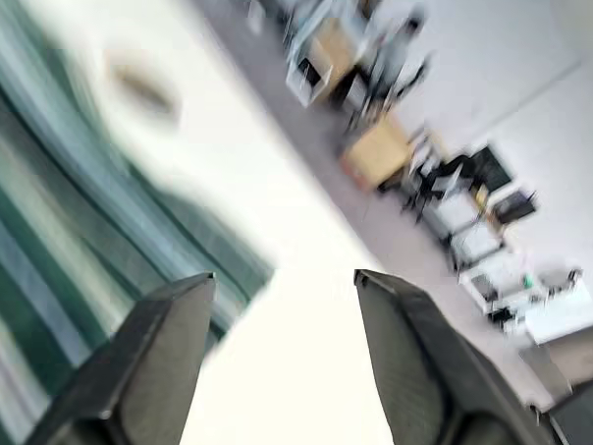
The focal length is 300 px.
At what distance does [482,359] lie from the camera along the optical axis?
0.192 feet

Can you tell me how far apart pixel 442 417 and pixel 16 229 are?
0.662 ft

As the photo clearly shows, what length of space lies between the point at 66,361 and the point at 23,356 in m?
0.017

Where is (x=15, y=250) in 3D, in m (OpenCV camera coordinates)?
(-0.141, 0.014, 0.148)

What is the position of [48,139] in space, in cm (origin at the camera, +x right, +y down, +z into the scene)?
(-15.9, -5.3, 19.5)

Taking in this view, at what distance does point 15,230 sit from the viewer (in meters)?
0.153

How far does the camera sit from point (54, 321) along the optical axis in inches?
5.52

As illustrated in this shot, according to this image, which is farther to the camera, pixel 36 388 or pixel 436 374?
pixel 36 388

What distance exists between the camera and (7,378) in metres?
0.118

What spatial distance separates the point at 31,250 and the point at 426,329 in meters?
0.188

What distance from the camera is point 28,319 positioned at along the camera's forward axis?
13.5cm

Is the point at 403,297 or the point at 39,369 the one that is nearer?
the point at 403,297

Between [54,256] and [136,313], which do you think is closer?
[136,313]

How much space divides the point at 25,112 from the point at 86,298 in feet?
0.437

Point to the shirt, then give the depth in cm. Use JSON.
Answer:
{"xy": [42, 232], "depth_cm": 16.1}

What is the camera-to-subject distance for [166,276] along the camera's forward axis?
7.89 inches

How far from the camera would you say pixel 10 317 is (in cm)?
13.1

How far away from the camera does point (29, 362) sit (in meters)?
0.126
